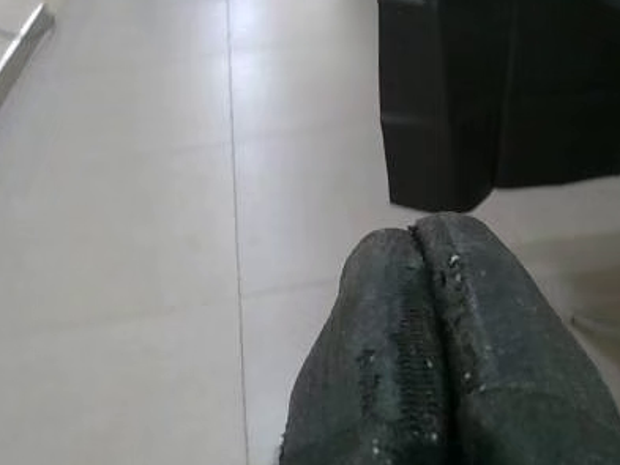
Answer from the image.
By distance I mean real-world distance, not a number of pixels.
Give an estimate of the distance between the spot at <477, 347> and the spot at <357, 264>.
0.024 meters

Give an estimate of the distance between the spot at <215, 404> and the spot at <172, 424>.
0.065 meters

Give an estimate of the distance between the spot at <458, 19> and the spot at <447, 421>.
0.778 meters

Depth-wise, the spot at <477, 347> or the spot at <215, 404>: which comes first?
the spot at <477, 347>

